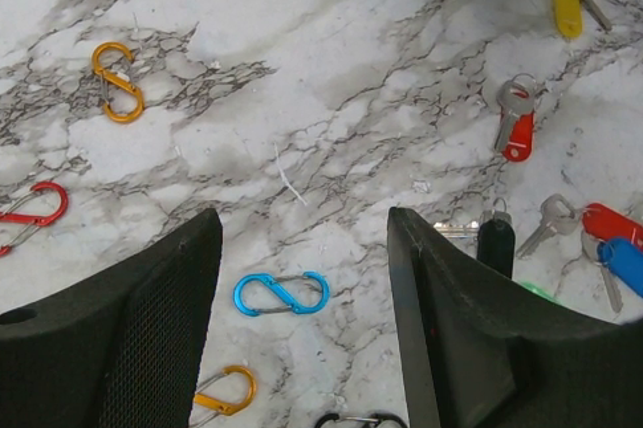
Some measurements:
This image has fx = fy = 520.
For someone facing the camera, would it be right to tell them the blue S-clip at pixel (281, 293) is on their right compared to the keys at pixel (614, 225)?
yes
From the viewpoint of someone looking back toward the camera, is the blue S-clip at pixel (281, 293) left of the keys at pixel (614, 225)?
no
